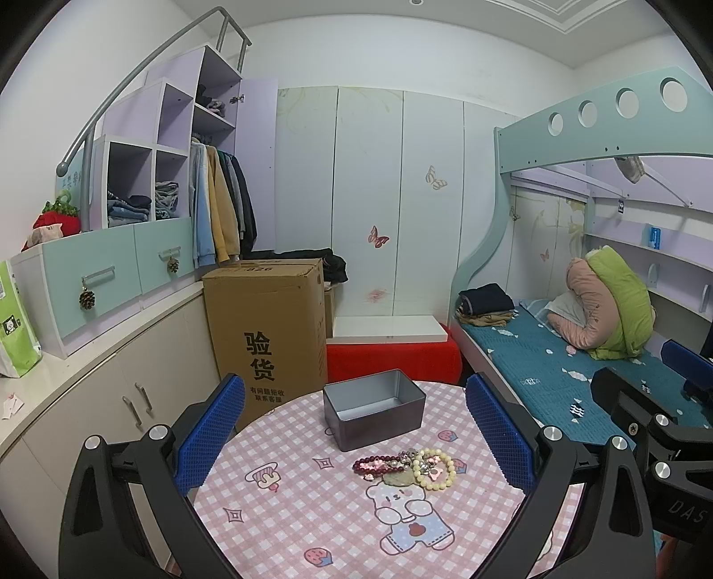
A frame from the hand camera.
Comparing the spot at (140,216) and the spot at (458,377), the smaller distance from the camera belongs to the spot at (140,216).
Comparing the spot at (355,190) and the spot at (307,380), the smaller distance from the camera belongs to the spot at (307,380).
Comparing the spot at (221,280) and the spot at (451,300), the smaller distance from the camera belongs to the spot at (221,280).
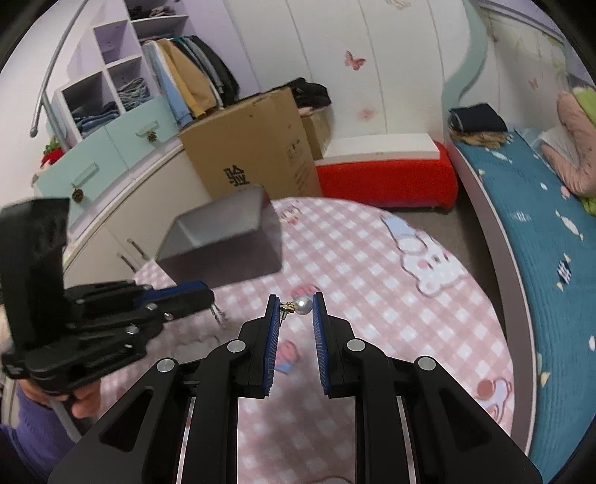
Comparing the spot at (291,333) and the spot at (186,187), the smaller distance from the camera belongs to the spot at (291,333).
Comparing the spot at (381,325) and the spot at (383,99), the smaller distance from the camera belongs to the spot at (381,325).
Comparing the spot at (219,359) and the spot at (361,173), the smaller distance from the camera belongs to the spot at (219,359).
